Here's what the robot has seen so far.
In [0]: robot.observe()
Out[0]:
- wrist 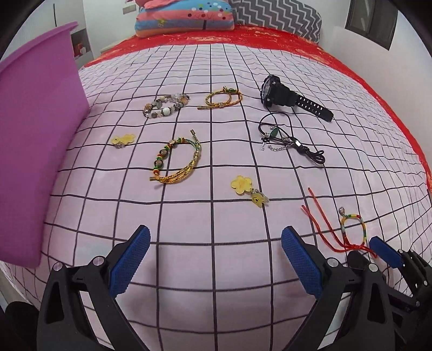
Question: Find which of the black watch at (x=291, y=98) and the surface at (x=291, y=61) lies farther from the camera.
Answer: the surface at (x=291, y=61)

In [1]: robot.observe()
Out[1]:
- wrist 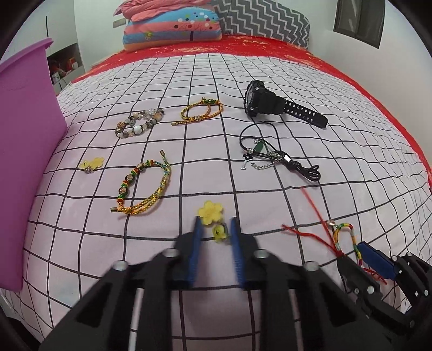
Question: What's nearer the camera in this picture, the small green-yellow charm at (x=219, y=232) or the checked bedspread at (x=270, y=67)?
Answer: the small green-yellow charm

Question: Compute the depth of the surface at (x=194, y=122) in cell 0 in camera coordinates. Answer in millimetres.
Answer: 212 mm

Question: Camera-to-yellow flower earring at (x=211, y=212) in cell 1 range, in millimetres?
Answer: 130 mm

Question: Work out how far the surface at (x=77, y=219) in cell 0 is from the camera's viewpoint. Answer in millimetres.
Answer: 129 mm

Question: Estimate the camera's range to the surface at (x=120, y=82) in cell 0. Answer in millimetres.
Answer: 284 mm

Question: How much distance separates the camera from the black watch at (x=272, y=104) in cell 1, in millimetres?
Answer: 196 mm

